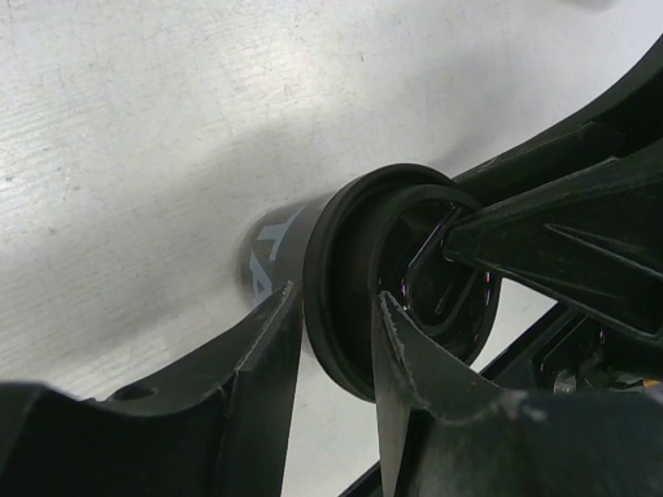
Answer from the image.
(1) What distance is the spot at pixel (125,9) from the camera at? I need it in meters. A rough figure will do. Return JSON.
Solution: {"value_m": 0.22}
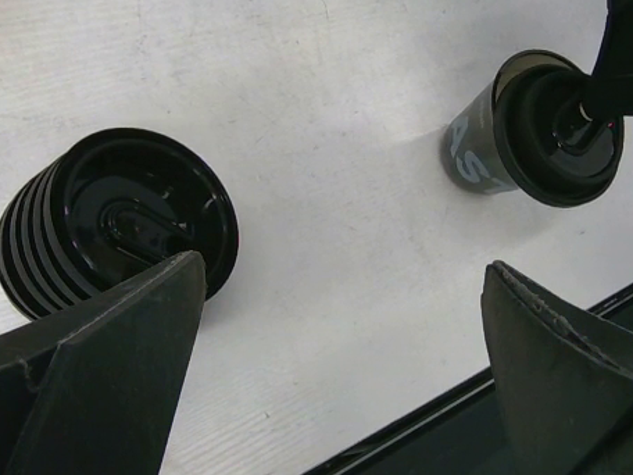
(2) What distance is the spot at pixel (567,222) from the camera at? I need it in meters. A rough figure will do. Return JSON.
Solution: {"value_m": 0.43}
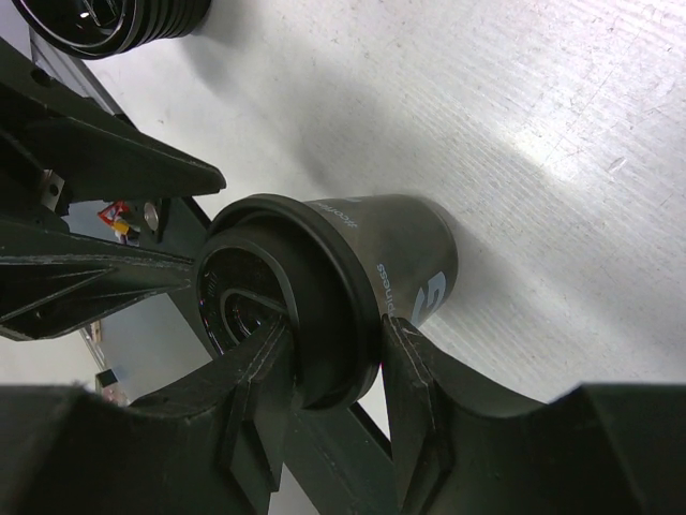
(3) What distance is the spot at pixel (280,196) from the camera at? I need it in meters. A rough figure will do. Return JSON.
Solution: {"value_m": 0.15}
